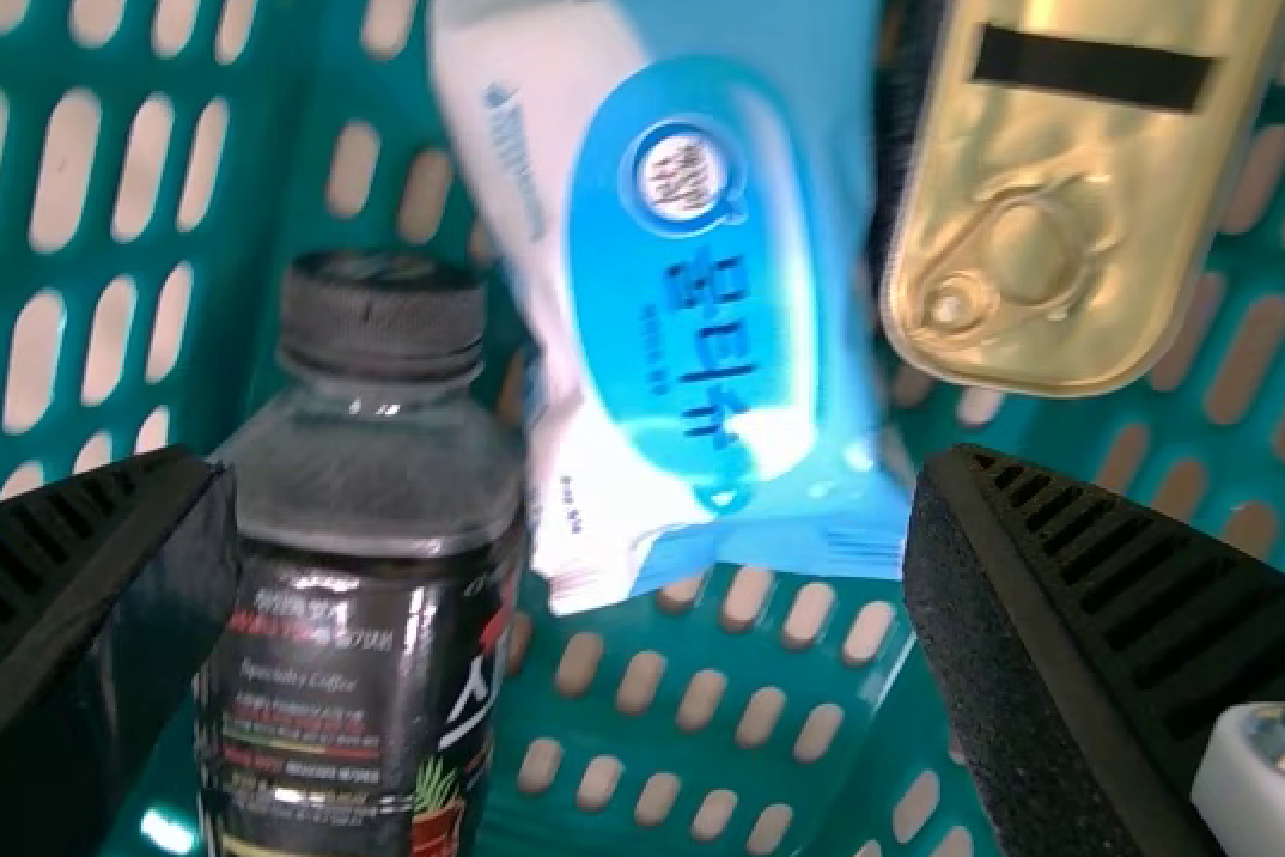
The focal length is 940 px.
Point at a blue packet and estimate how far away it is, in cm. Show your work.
Location: (649, 68)
Edges: (500, 247), (869, 208)
Size in the image = √((869 - 500)² + (247 - 208)²) = 371 px
Actual size ≈ 6.7 cm
Depth = focal length × actual size / size in the image = 940 × 6.7 / 371 = 17.0 cm
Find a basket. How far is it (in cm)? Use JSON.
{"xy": [149, 92], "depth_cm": 16.0}
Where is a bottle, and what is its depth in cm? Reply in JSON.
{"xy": [345, 690], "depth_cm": 18.1}
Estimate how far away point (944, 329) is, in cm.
17.7
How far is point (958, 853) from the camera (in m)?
0.220
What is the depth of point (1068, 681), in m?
0.077
